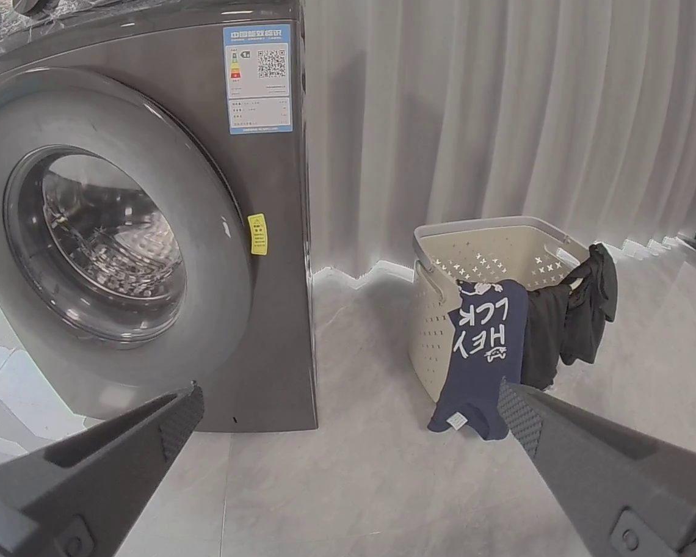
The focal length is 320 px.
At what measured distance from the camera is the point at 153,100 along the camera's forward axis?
0.270m

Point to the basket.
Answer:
(493,276)

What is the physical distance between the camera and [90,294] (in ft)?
1.532

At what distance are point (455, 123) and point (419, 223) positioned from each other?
1.126ft

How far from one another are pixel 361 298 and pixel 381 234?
24.3 cm

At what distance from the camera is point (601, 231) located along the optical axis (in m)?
1.256

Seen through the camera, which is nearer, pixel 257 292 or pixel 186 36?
pixel 186 36

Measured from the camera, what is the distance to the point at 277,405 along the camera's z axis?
0.583 meters

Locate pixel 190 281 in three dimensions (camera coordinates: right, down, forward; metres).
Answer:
(-0.196, 0.007, 0.376)

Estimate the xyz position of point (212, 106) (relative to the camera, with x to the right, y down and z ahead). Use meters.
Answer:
(-0.141, -0.174, 0.282)

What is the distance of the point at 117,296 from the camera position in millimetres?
491

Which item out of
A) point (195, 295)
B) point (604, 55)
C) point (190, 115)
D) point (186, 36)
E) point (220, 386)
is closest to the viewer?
point (186, 36)

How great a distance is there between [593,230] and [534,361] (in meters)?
0.990

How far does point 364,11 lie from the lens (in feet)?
2.035

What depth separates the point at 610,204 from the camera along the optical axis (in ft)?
3.845

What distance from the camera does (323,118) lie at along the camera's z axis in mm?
850

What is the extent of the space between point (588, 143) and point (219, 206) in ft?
3.971

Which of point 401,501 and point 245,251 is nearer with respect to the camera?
point 245,251
